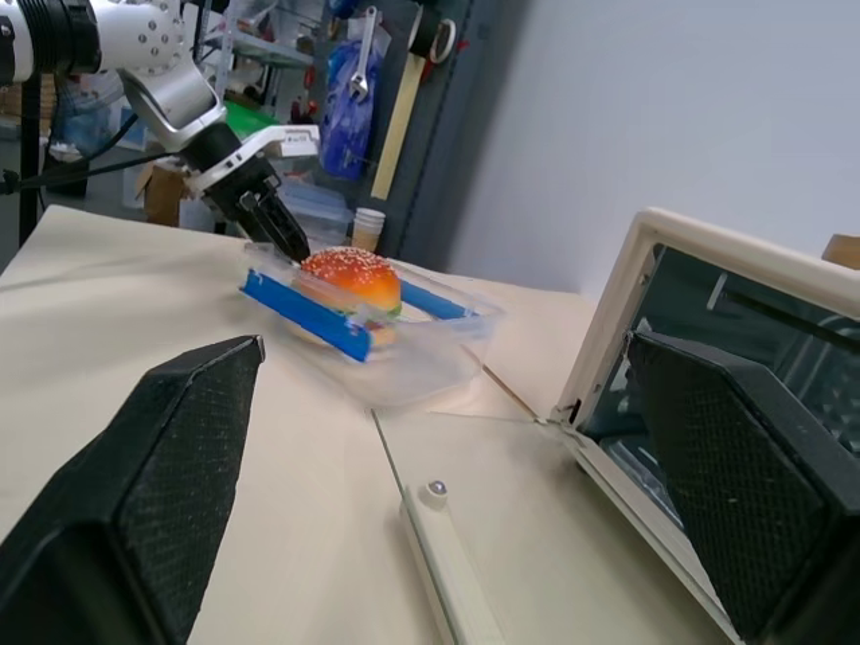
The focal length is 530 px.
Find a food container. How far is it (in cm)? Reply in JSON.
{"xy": [368, 363], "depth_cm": 39.0}
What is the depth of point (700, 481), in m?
0.076
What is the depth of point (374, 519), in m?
0.281
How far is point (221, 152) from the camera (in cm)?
42.1
